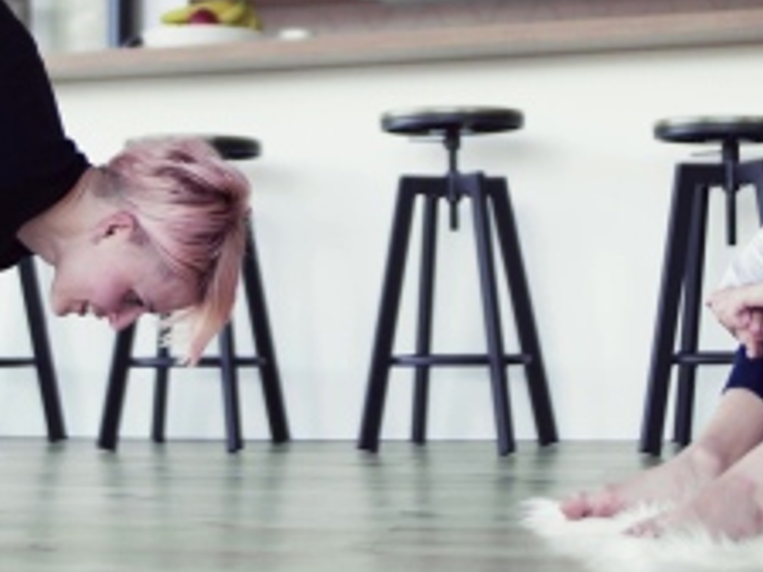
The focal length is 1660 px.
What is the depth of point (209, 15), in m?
3.973
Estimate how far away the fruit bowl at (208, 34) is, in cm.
379.5
